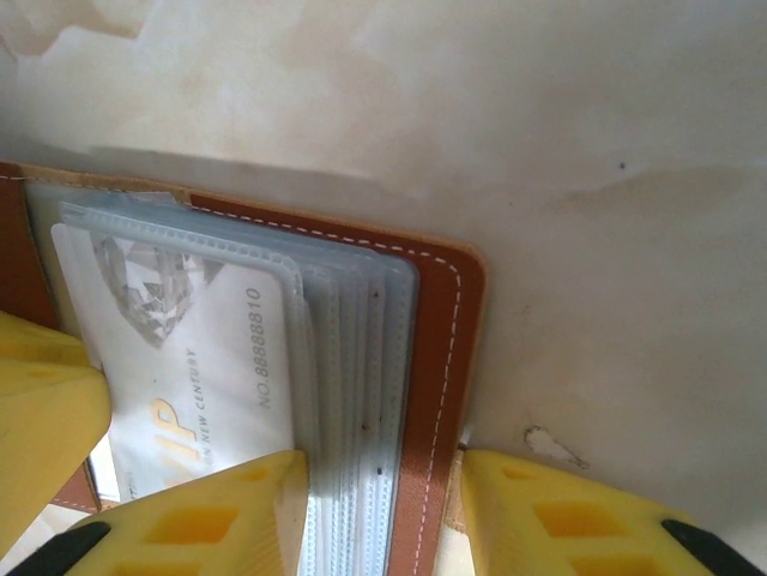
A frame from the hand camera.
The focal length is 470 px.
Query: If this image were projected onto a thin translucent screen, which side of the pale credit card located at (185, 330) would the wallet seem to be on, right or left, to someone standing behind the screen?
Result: left
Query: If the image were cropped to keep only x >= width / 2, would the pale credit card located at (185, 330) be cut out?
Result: yes
